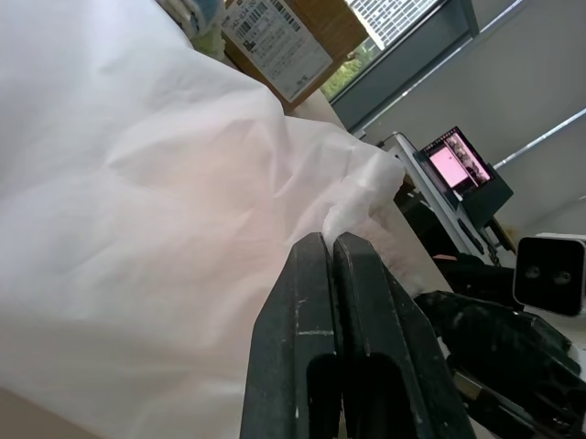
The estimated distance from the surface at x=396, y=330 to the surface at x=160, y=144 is 114 mm.
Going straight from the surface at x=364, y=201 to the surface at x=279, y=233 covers 31 mm.
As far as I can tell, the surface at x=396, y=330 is 61 mm from the camera.
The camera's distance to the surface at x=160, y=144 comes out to 138 mm.
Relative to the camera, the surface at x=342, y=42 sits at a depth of 397 mm.
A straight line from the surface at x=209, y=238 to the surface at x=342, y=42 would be 354 mm long.
